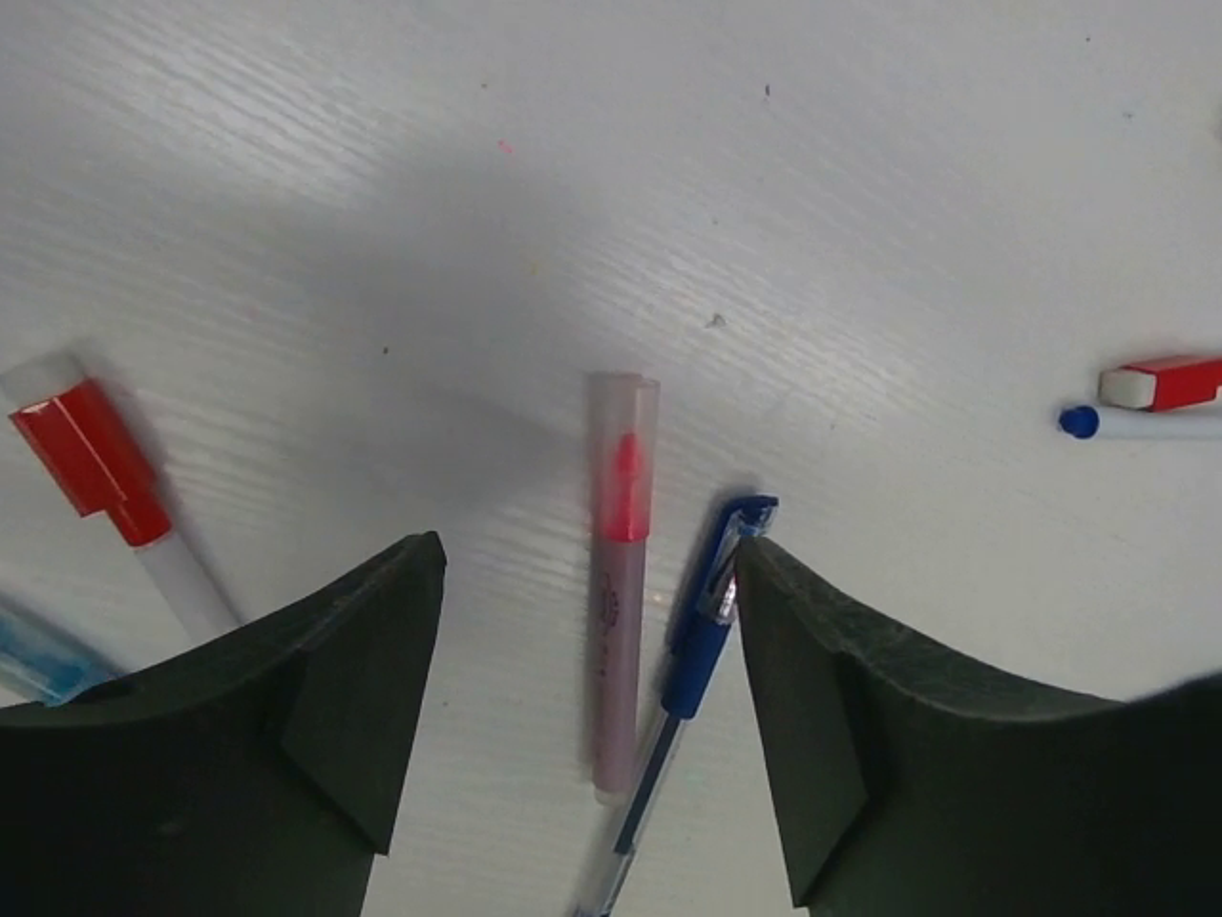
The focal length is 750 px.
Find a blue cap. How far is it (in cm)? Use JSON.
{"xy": [1079, 421], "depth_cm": 21.2}
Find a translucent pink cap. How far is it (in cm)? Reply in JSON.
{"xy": [625, 396], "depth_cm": 17.9}
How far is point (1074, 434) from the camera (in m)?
0.215
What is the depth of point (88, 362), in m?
0.148
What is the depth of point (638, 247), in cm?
16.9
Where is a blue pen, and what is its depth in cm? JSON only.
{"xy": [711, 610], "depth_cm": 19.8}
